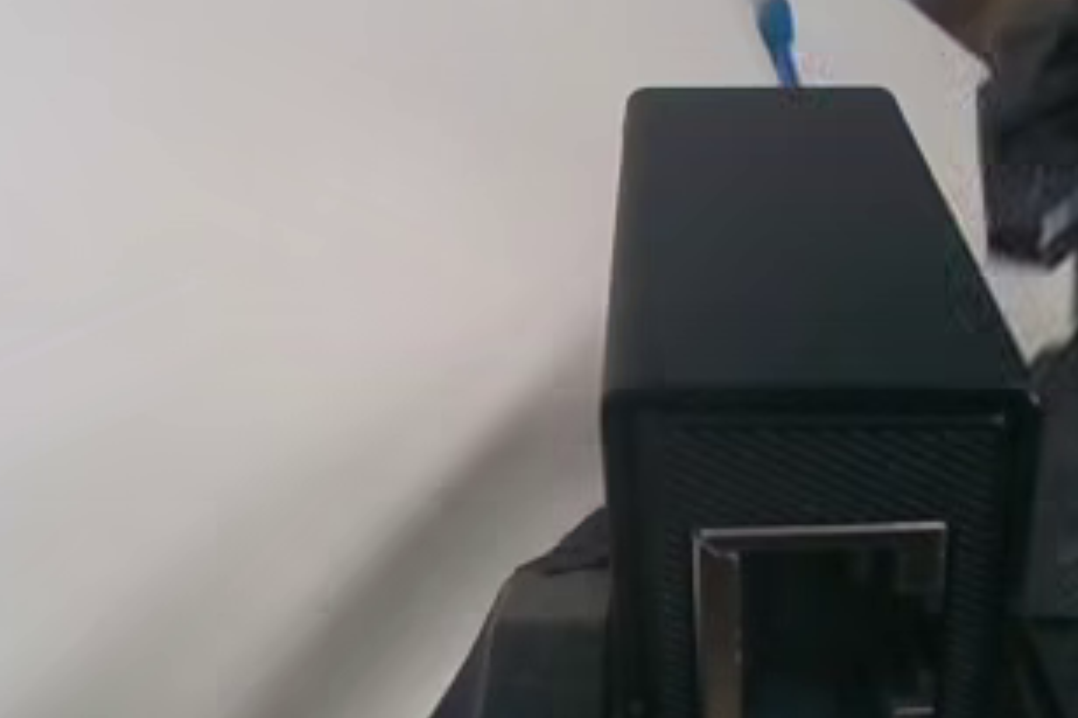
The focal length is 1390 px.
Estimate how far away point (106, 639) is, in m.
0.20
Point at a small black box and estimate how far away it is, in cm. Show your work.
Location: (817, 401)
Endpoints: (614, 633), (999, 633)
Apparent size = 999 - 614 = 385 px
Real size ~ 2.0 cm
Distance = focal length * real size / apparent size = 1390 * 2.0 / 385 = 7.2 cm
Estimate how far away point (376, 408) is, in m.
0.26
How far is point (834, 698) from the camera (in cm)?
7.3
